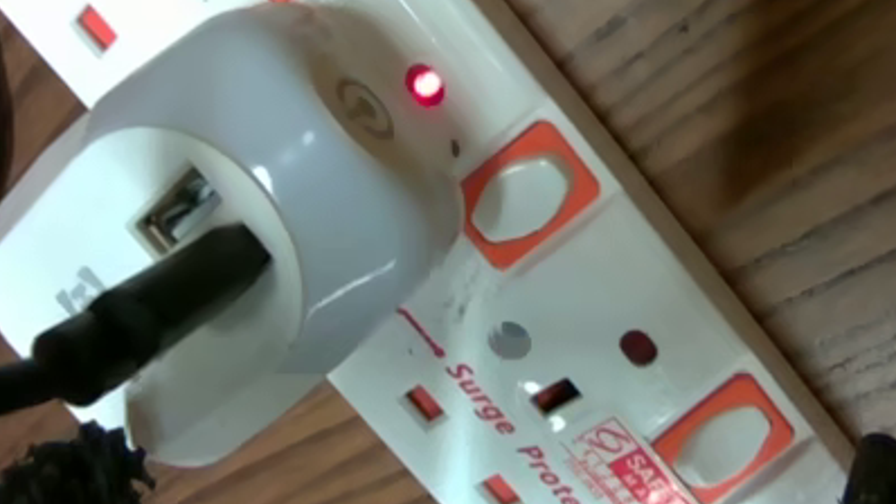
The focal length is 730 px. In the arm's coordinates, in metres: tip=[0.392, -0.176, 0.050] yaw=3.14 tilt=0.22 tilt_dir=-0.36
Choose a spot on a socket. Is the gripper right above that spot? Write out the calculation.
Socket: pixel (548, 372)
Spot straight below the gripper: (534, 345)
Gap right in the picture ~ 0.002 m
Gap up in the picture ~ -0.005 m
Picture right, in the arm's axes = (cos(yaw), sin(yaw)) = (cos(3.14), sin(3.14)) = (-1.000, 0.002)
Picture up, in the arm's axes = (-sin(yaw), cos(yaw)) = (-0.002, -1.000)
Move = gap right * picture right + gap up * picture up = 0.002 * (-1.000, 0.002) + (-0.005) * (-0.002, -1.000) = (-0.002, 0.005) m
Goal = tip + move = (0.392, -0.176) + (-0.002, 0.005) = (0.390, -0.171) m
Length of the move = sqrt((-0.002)**2 + 0.005**2) = 0.005 m
Lined up (within 0.02 m)? 0.005 < 0.02, so yes
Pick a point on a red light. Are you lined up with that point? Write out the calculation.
Red light: pixel (428, 86)
Spot straight below the gripper: (534, 345)
Gap right in the picture ~ -0.018 m
Gap up in the picture ~ 0.043 m
Picture right, in the arm's axes = (cos(yaw), sin(yaw)) = (cos(3.14), sin(3.14)) = (-1.000, 0.002)
Picture up, in the arm's axes = (-sin(yaw), cos(yaw)) = (-0.002, -1.000)
Move = gap right * picture right + gap up * picture up = -0.018 * (-1.000, 0.002) + 0.043 * (-0.002, -1.000) = (0.018, -0.043) m
Goal = tip + move = (0.392, -0.176) + (0.018, -0.043) = (0.410, -0.219) m
Length of the move = sqrt(0.018**2 + (-0.043)**2) = 0.047 m
Lined up (within 0.02 m)? 0.047 >= 0.02, so no
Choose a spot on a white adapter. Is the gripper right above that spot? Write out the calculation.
White adapter: pixel (282, 183)
Spot straight below the gripper: (534, 345)
Gap right in the picture ~ -0.026 m
Gap up in the picture ~ 0.037 m
Picture right, in the arm's axes = (cos(yaw), sin(yaw)) = (cos(3.14), sin(3.14)) = (-1.000, 0.002)
Picture up, in the arm's axes = (-sin(yaw), cos(yaw)) = (-0.002, -1.000)
Move = gap right * picture right + gap up * picture up = -0.026 * (-1.000, 0.002) + 0.037 * (-0.002, -1.000) = (0.026, -0.037) m
Goal = tip + move = (0.392, -0.176) + (0.026, -0.037) = (0.418, -0.213) m
Length of the move = sqrt(0.026**2 + (-0.037)**2) = 0.045 m
Lined up (within 0.02 m)? 0.045 >= 0.02, so no
